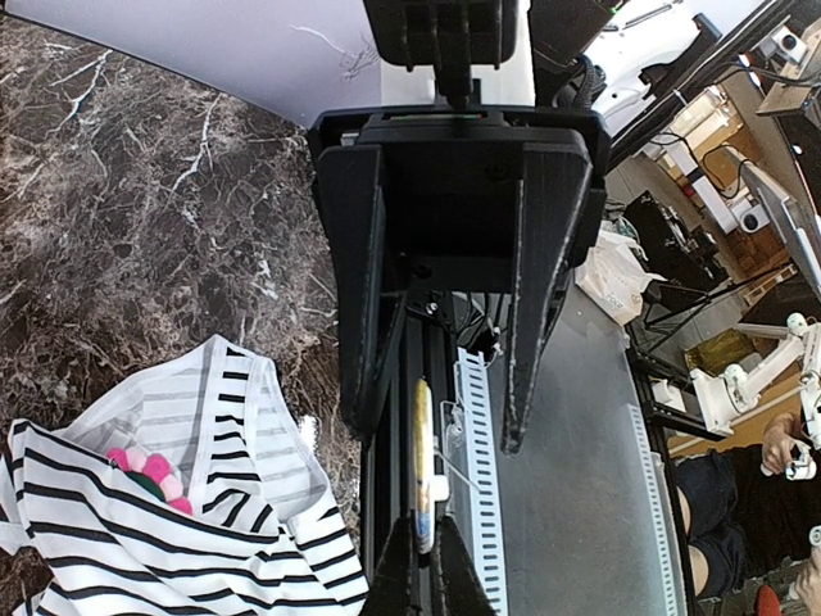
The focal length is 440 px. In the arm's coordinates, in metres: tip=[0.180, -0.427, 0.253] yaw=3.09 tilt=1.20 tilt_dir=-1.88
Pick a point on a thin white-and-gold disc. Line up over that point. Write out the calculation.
Thin white-and-gold disc: pixel (422, 425)
Spot straight below the gripper: (237, 574)
Offset right in the picture ≈ -0.007 m (measured in the arm's xy plane; from this camera angle, the point appears right of the landing spot)
Offset up in the picture ≈ 0.023 m
Picture right, in the arm's axes = (cos(yaw), sin(yaw)) = (cos(3.09), sin(3.09)) = (-0.999, 0.052)
Picture up, in the arm's axes = (-sin(yaw), cos(yaw)) = (-0.052, -0.999)
Move = offset right * picture right + offset up * picture up = -0.007 * (-0.999, 0.052) + 0.023 * (-0.052, -0.999) = (0.006, -0.023) m
Goal = tip + move = (0.180, -0.427) + (0.006, -0.023) = (0.186, -0.450) m
Length of the move = sqrt(0.006^2 + (-0.023)^2) = 0.024 m
Lined up to begin with (within 0.02 m)? 0.024 >= 0.02, so no
